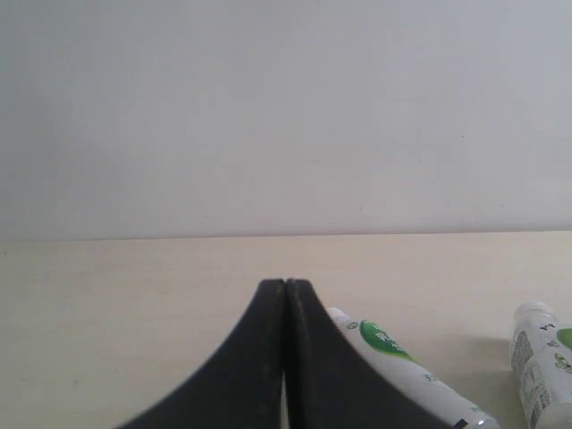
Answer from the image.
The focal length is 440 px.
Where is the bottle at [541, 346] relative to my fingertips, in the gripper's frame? 21.7 cm to the right, 18.2 cm down, 20.9 cm forward
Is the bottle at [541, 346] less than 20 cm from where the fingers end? no
